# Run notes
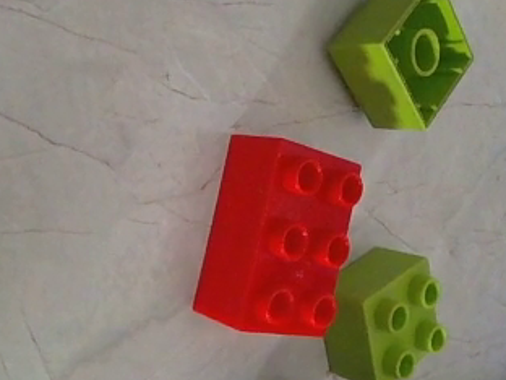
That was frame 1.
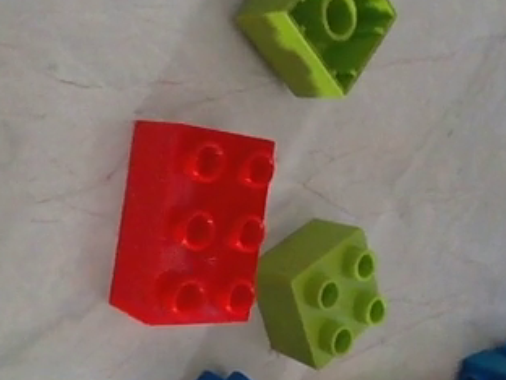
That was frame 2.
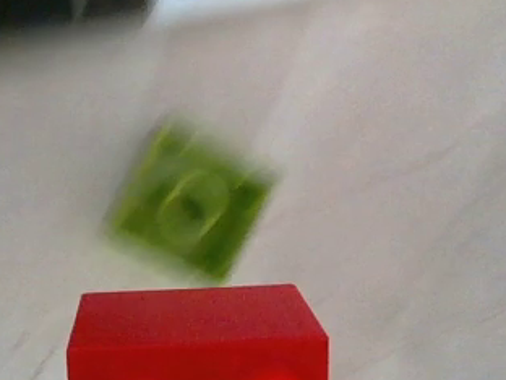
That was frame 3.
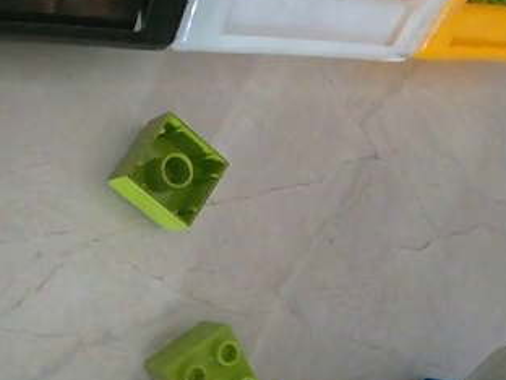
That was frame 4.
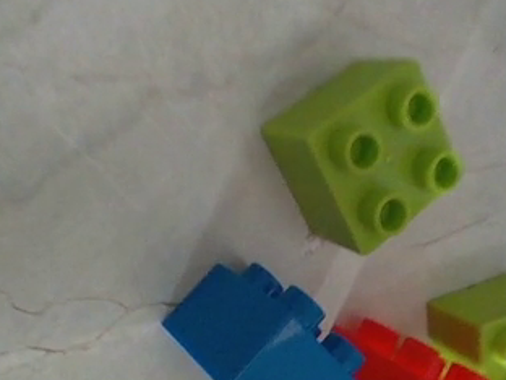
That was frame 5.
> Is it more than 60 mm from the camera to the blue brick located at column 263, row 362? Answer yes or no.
yes
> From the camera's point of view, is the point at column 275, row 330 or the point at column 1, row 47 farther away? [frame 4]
The more distant is the point at column 275, row 330.
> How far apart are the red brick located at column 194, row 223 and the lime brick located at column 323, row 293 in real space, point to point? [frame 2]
It's about 53 mm.
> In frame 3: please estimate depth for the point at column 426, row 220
Somewhere near 198 mm.
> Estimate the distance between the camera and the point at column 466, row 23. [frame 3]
Approximately 199 mm.
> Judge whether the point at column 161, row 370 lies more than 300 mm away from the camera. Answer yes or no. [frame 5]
no
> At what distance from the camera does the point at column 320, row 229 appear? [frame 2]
198 mm, roughly.
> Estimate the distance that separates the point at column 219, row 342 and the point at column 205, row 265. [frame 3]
About 81 mm apart.
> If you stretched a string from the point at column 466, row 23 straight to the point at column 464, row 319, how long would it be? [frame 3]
roughly 91 mm
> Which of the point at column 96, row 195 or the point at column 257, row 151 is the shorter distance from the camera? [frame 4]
The point at column 96, row 195 is the nearer one.
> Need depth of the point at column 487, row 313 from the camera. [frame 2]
Roughly 284 mm.
